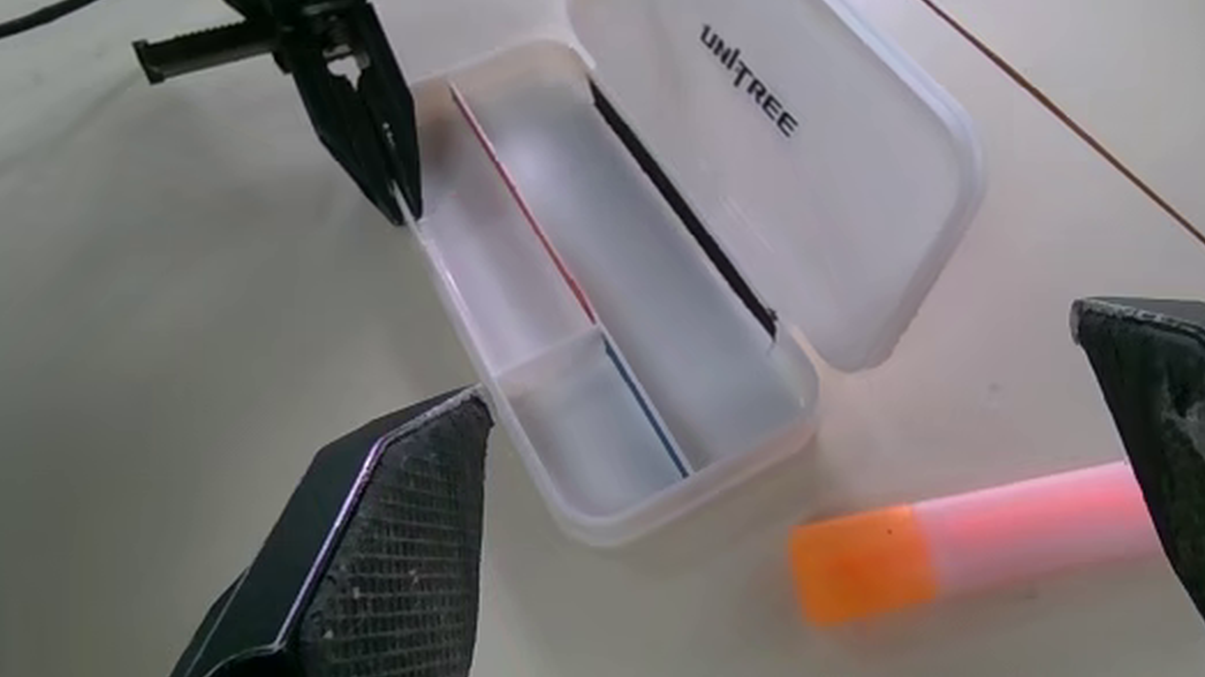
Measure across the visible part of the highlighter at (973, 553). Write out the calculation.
Actual size ≈ 2.7 cm
Edges: (961, 495), (981, 589)
Size in the image = sqrt((981 - 961)^2 + (589 - 495)^2) = 96 px
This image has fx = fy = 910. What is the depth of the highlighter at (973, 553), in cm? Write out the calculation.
Depth = focal length * actual size / size in the image = 910 * 2.7 / 96 = 25.6 cm
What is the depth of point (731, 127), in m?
0.283
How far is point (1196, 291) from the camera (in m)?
0.322
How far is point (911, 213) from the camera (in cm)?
22.3
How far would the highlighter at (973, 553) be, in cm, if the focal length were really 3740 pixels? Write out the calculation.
Depth = focal length * actual size / size in the image = 3740 * 2.7 / 96 = 105.2 cm
